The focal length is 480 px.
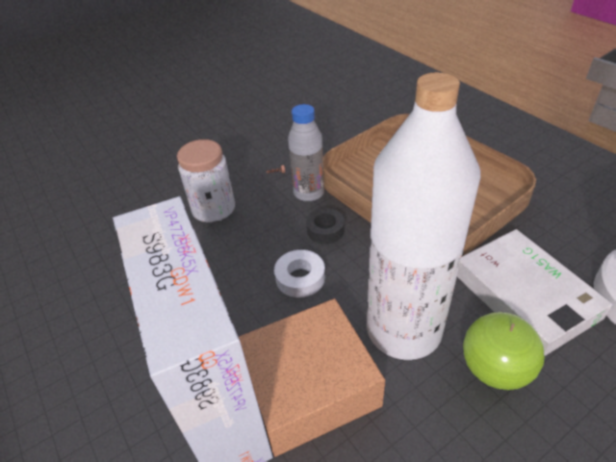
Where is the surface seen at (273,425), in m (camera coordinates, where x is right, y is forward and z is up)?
(-0.031, 0.438, -0.177)

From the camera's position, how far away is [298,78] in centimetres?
103.2

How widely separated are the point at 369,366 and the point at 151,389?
0.243 meters

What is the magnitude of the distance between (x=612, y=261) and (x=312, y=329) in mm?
373

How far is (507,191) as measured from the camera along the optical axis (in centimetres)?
72.9

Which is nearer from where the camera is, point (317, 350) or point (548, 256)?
point (317, 350)

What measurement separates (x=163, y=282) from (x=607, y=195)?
65.8 centimetres

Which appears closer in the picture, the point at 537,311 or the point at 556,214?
the point at 537,311

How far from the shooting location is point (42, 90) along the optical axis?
3.478 feet

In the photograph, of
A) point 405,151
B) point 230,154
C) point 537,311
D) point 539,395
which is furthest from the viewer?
point 230,154

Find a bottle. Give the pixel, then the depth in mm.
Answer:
[306, 155], 685 mm

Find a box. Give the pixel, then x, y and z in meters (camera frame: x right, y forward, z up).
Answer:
(310, 375), at (0.002, 0.471, -0.141)

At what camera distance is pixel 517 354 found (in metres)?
0.464

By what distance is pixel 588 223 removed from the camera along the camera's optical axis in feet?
2.212

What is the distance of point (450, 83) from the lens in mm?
352

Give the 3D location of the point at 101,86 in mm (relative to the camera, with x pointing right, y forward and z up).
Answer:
(-453, 1060, 318)

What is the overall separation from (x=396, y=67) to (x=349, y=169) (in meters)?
0.376

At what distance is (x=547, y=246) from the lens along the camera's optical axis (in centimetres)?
64.8

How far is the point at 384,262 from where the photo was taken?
17.73 inches
